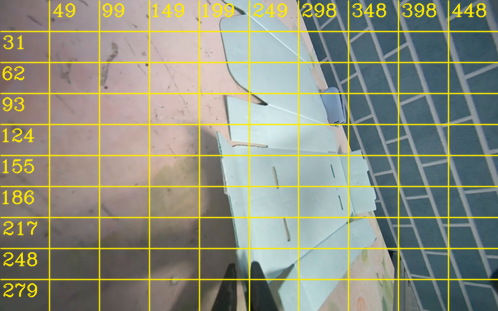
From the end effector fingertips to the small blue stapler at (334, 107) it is 31 cm.
